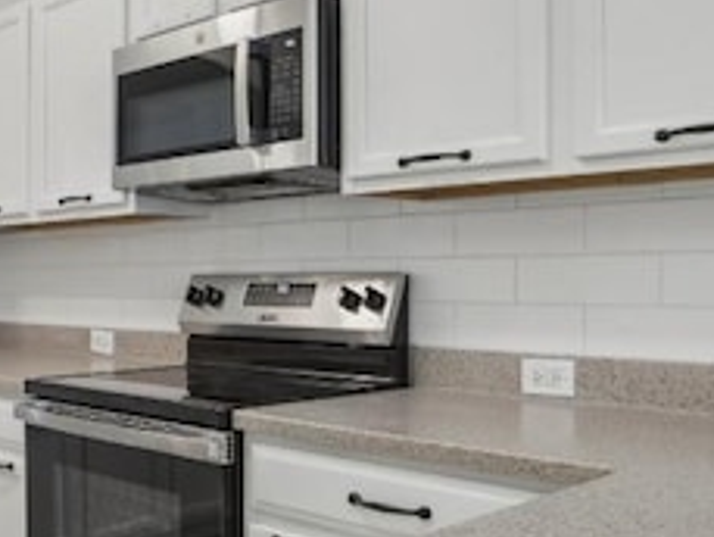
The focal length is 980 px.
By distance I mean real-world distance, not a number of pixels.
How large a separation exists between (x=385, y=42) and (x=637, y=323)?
2.60 feet

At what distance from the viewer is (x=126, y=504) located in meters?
2.18

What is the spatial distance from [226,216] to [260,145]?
2.16 ft

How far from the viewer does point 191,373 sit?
2.69 m

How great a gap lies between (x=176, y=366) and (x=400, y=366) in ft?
2.68

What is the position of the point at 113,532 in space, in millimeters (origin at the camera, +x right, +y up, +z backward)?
(-567, -613, -2210)

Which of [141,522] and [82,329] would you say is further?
[82,329]

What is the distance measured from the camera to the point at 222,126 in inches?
94.8

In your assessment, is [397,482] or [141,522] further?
[141,522]

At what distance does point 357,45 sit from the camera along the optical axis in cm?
224

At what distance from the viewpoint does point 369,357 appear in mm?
2463

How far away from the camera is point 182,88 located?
8.27 feet

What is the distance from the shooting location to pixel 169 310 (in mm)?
3109

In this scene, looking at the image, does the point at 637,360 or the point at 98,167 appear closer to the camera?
the point at 637,360

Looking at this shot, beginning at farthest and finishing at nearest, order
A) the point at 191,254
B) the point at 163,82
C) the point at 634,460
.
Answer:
the point at 191,254 → the point at 163,82 → the point at 634,460

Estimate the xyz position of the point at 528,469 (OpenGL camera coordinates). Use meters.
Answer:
(0.25, -0.31, -1.58)

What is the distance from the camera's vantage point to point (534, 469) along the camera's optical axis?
5.15 feet

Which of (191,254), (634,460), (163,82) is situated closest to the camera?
(634,460)

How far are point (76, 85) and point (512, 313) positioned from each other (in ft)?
4.84

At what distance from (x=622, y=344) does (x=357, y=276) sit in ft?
2.18

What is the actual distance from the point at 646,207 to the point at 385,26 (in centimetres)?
66

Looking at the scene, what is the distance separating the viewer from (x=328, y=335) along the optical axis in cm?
252

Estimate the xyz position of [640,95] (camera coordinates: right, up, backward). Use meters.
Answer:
(0.48, 0.30, -1.86)
